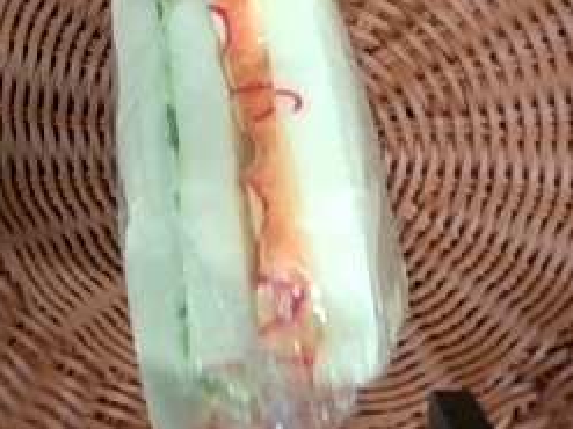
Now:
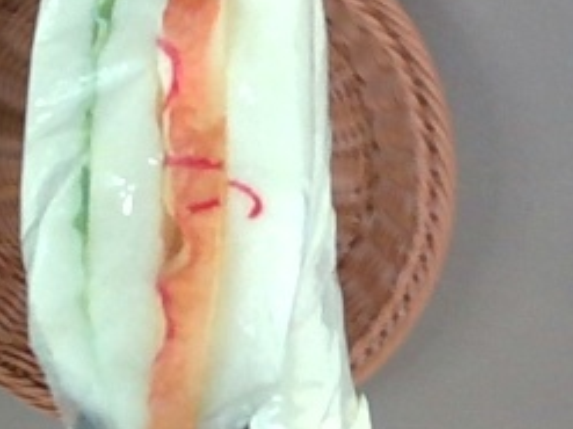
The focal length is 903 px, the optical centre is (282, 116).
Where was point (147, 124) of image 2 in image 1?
moved
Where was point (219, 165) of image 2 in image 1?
moved
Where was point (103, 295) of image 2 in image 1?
moved
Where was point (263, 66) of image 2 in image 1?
moved
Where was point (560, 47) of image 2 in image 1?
out of view
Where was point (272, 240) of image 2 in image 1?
moved
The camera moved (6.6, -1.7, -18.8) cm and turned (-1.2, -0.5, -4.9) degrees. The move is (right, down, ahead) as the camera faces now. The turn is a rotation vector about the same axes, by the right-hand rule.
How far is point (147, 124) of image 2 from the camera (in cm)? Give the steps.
Same point in image 1: it moved, so can't triangulate
Estimated depth ≈ 14.6 cm
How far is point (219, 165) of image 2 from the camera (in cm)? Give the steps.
Same point in image 1: it moved, so can't triangulate
Estimated depth ≈ 14.2 cm
